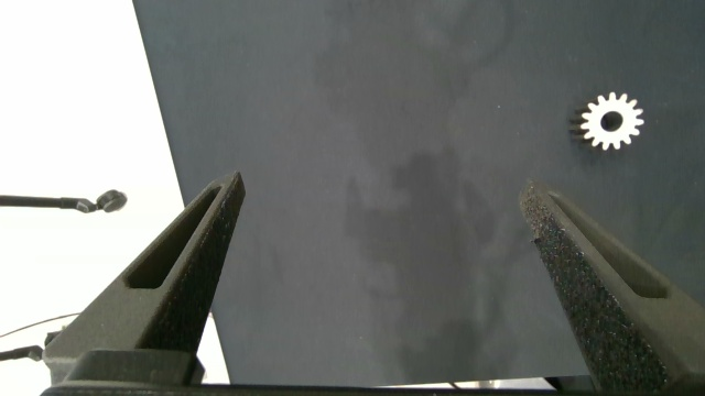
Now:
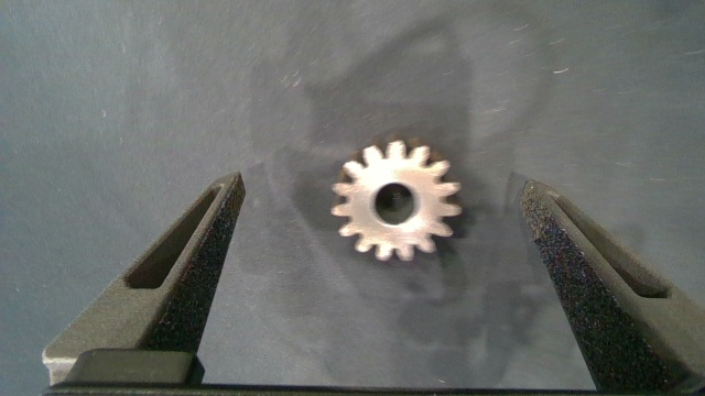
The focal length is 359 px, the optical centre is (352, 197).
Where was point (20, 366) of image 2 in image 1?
[349, 151]
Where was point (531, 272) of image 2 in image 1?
[649, 193]
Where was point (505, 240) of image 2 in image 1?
[642, 170]
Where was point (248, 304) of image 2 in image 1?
[492, 158]
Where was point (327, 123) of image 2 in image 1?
[580, 82]
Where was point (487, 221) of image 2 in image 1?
[637, 157]
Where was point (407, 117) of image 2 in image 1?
[620, 92]
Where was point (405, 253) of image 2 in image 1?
[605, 145]
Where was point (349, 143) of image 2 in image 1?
[586, 95]
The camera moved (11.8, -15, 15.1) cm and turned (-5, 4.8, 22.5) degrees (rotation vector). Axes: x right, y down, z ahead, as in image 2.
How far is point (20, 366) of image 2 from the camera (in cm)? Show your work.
Same point in image 1: (349, 151)
Lens distortion: small
With the camera's turn undone = (349, 151) rotated by (5, -4.8, -22.5) degrees = (295, 130)
Parallax in x = 295 - 20 = 275 px
Pixels from centre = 295 - 352 = -57 px
Depth = (focal length · move right - pixels from centre · move ahead) / parallax = (359 · 11.8 - (-57) · 15.1) / 275 = (4236.2 - (-860.7)) / 275 = 5096.9 / 275 = 18.5 cm
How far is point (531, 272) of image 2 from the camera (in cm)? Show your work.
Same point in image 1: (649, 193)
Lens distortion: small
With the camera's turn undone = (649, 193) rotated by (5, -4.8, -22.5) degrees = (578, 60)
Parallax in y = 60 - 272 = -212 px
Pixels from centre = 60 - 197 = -137 px
Depth = (focal length · move down - pixels from centre · move ahead) / parallax = (359 · (-15) - (-137) · 15.1) / (-212) = (-5385 - (-2068.7)) / (-212) = -3316.3 / (-212) = 15.6 cm
